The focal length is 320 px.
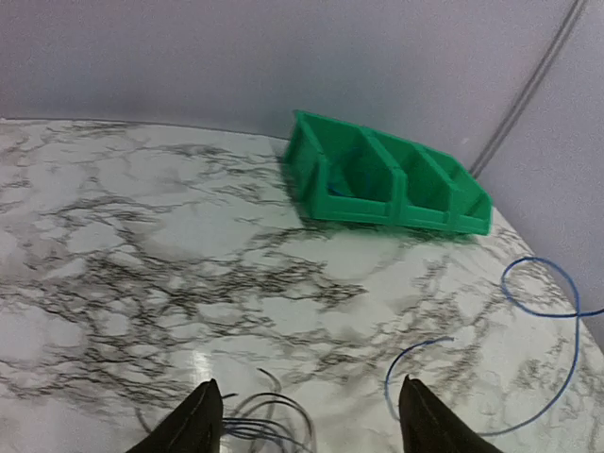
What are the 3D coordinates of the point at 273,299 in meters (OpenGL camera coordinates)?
(-0.033, -0.062, -0.293)

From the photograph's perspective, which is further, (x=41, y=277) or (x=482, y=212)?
(x=482, y=212)

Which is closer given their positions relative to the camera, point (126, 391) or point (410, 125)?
point (126, 391)

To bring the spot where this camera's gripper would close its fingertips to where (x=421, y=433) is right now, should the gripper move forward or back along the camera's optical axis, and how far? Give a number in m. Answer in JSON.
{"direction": "back", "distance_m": 0.019}

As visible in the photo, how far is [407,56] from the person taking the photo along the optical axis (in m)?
0.521

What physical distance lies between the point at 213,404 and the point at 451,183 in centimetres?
48.5

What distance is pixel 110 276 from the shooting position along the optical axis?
24.3cm

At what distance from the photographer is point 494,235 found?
1.961 ft

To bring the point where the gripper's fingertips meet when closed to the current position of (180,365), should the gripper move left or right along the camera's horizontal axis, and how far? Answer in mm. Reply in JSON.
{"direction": "left", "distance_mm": 98}

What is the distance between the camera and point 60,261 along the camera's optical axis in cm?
22.7

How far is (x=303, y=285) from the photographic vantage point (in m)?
0.320

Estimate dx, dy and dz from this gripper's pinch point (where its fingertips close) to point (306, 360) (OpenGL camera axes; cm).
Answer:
(-0.3, -5.7, -16.6)

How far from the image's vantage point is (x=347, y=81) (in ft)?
1.736

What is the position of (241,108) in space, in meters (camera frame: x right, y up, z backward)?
(-0.114, 0.212, -0.506)

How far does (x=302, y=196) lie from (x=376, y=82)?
1.007ft

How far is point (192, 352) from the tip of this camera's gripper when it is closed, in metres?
0.167

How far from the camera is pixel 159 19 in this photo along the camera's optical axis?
0.351 m

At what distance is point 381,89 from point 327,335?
1.576ft

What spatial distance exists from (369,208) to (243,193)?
0.159 metres

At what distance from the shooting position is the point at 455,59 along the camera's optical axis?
0.551 m

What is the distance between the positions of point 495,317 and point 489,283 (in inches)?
2.88

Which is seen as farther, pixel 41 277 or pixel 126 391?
pixel 41 277

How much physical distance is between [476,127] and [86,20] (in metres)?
0.856

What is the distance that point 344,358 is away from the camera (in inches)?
10.79

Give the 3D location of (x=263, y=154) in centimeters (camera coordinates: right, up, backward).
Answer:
(-6.8, 12.2, -48.0)

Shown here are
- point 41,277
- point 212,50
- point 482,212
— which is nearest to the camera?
point 41,277

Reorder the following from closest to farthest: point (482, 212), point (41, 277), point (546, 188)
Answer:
point (41, 277) < point (482, 212) < point (546, 188)
